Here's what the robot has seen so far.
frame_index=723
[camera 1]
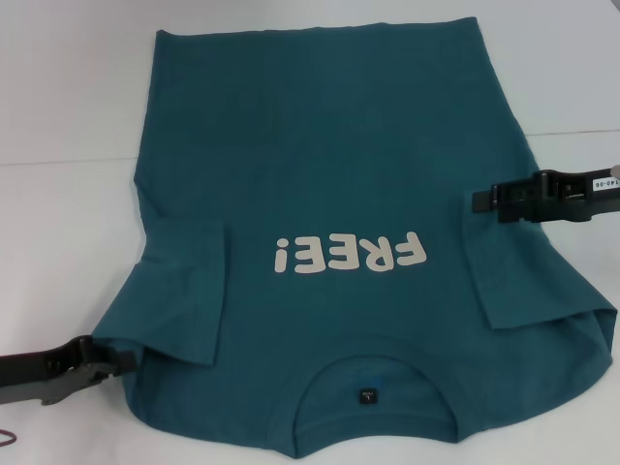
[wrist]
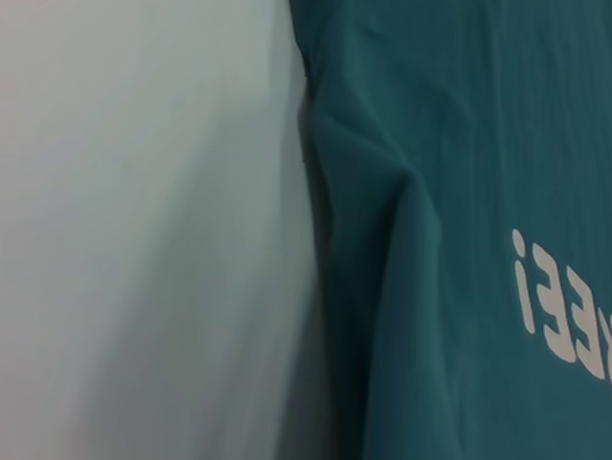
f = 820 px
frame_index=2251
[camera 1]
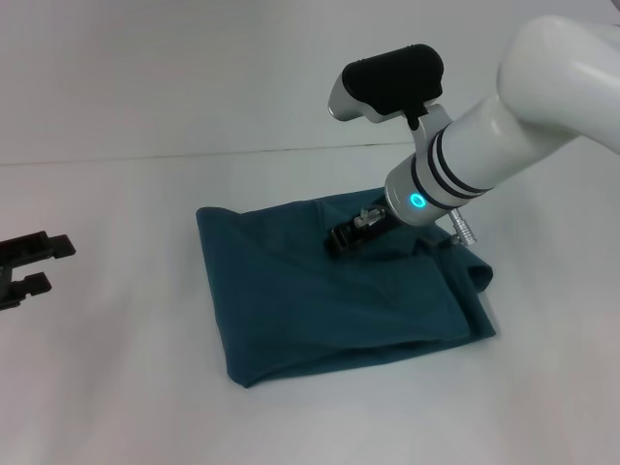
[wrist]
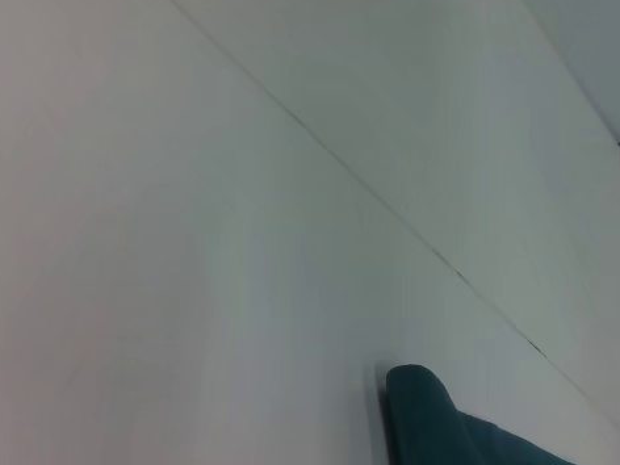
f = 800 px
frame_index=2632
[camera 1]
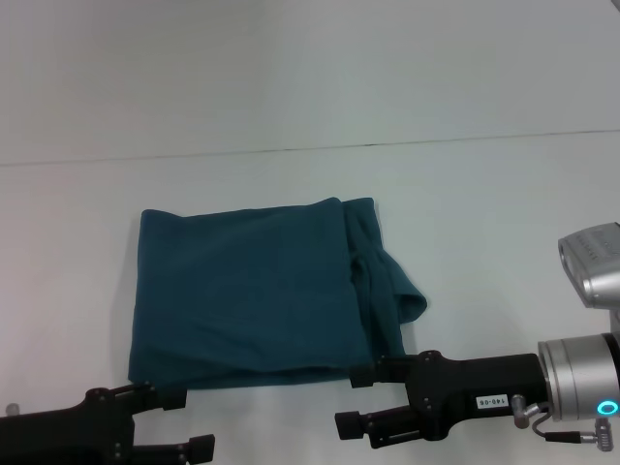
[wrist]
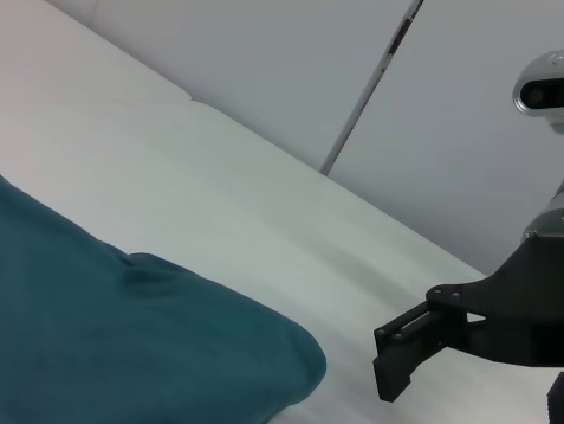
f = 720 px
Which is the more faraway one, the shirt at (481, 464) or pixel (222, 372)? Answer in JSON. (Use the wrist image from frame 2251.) {"answer": "shirt at (481, 464)"}
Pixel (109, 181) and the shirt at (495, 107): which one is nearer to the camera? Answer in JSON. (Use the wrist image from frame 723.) {"answer": "pixel (109, 181)"}
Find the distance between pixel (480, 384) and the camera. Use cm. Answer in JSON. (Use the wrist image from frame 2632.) {"answer_cm": 54.2}
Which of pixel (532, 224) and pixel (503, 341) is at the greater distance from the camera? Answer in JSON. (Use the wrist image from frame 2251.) {"answer": "pixel (532, 224)"}
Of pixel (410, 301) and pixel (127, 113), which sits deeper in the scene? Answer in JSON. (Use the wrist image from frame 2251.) {"answer": "pixel (410, 301)"}
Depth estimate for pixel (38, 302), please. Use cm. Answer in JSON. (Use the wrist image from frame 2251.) {"answer_cm": 25.2}
